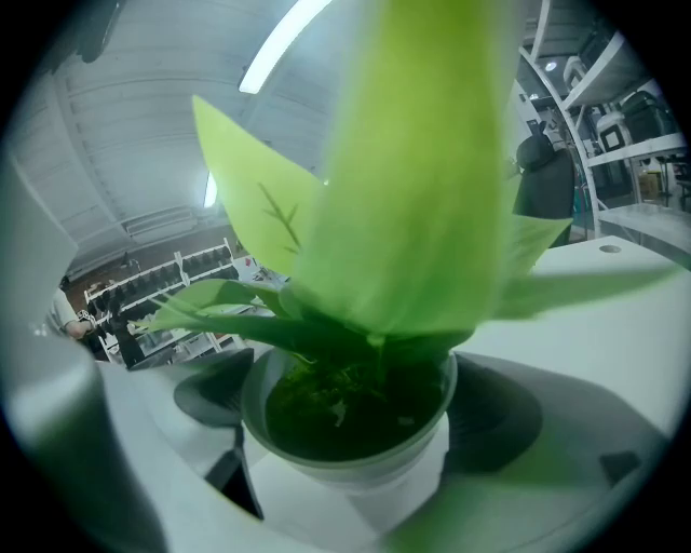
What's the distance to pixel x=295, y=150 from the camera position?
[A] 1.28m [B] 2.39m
[B] 2.39m
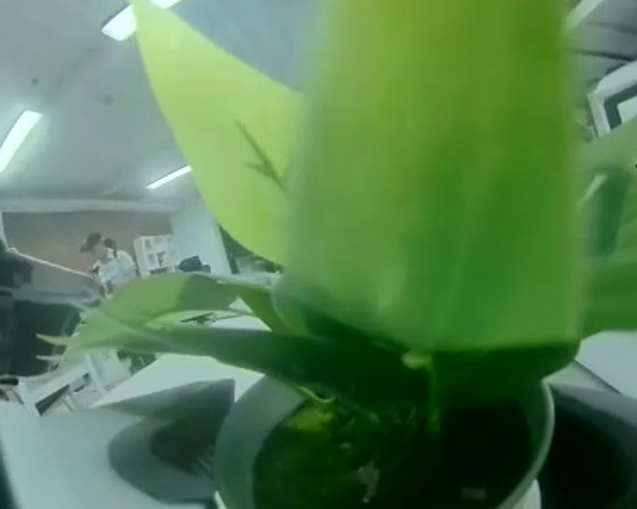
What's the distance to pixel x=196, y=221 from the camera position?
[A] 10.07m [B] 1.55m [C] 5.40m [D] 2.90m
[C] 5.40m
